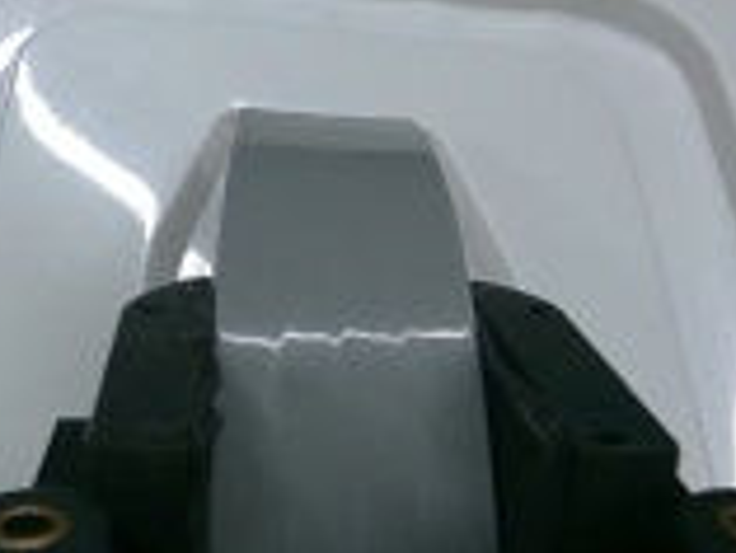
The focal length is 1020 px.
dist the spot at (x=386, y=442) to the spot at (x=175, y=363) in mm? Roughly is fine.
20 mm

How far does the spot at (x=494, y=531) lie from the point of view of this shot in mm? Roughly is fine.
89 mm

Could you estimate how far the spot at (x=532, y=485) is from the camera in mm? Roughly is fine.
83 mm

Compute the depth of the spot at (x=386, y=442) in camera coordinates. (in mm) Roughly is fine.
90 mm

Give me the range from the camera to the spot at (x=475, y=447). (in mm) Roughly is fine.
91 mm

